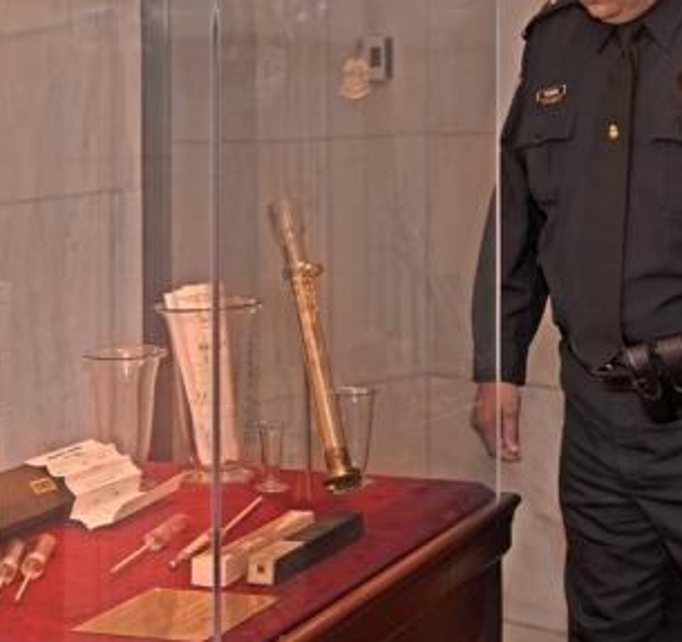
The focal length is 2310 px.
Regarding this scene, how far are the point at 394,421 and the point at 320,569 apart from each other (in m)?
0.38

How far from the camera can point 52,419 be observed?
292 cm

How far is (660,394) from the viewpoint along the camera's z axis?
393 cm

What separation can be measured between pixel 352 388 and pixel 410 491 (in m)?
0.32

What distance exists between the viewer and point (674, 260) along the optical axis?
393cm

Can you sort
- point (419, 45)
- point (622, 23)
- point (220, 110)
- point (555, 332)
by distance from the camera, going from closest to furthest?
1. point (220, 110)
2. point (419, 45)
3. point (622, 23)
4. point (555, 332)

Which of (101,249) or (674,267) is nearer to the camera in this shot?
(101,249)

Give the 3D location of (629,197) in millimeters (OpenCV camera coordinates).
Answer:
(500, -213, 3991)

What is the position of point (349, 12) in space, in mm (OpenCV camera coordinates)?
(12, -416, 3113)

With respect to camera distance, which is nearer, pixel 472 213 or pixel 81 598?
pixel 81 598

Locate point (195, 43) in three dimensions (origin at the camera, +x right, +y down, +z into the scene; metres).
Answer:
(-0.17, -0.32, 2.65)

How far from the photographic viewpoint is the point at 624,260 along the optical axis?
3.98m

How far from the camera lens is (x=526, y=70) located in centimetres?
425

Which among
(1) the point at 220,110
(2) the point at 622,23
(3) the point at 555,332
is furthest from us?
(3) the point at 555,332

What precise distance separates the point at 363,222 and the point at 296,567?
0.51 metres

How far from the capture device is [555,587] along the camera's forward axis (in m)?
6.74

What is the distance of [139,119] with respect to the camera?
2.74m

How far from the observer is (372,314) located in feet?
10.7

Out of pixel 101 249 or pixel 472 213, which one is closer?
pixel 101 249

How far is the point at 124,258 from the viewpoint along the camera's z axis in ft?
8.97

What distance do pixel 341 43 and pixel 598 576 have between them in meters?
1.43

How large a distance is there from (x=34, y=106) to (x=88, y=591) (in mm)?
593

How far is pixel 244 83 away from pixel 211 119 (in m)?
0.09
